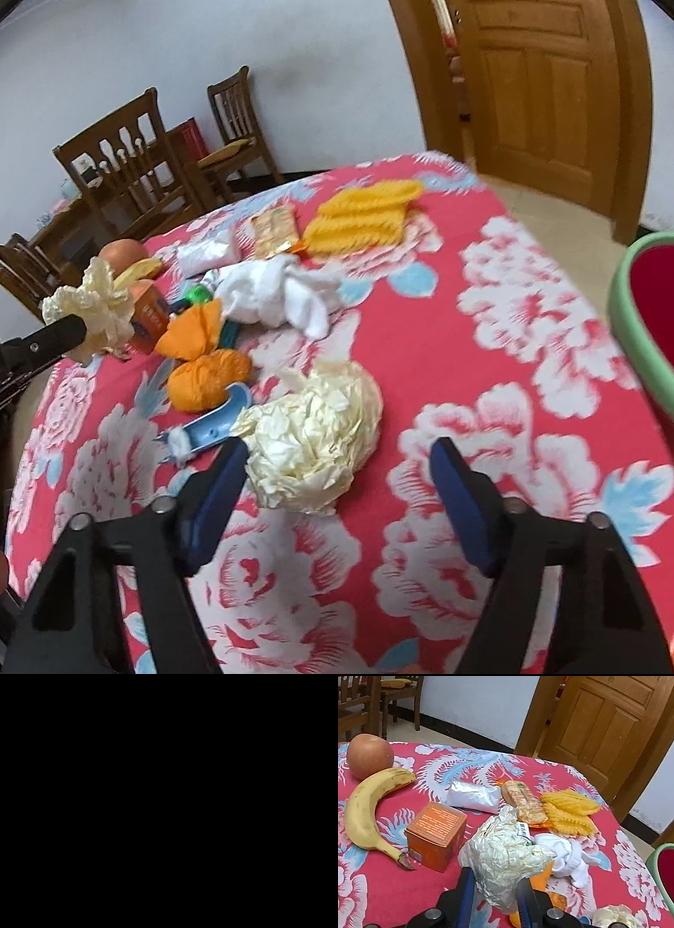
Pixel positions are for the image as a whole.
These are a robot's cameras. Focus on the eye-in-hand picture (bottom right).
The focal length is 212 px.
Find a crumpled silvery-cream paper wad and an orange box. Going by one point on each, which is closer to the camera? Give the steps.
Crumpled silvery-cream paper wad: at (506, 857), depth ≈ 10.7 cm
Orange box: at (436, 836), depth ≈ 18.3 cm
Compare the depths: 10.7 < 18.3
Closer to the camera: crumpled silvery-cream paper wad
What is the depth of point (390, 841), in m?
0.215
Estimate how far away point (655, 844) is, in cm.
132.7
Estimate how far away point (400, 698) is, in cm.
130.6
